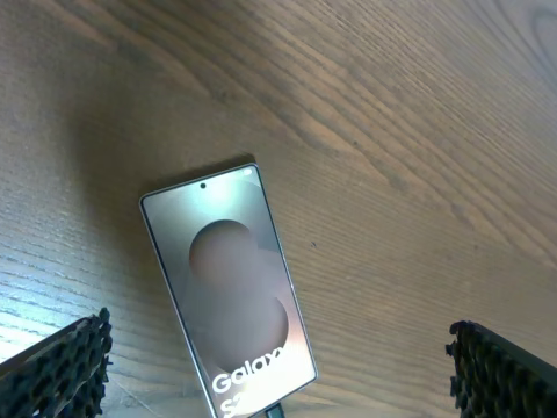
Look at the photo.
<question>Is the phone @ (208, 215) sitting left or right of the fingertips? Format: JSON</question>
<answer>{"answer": "left"}</answer>
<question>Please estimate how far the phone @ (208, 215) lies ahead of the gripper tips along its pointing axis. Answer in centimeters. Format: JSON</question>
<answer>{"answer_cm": 13.8}</answer>
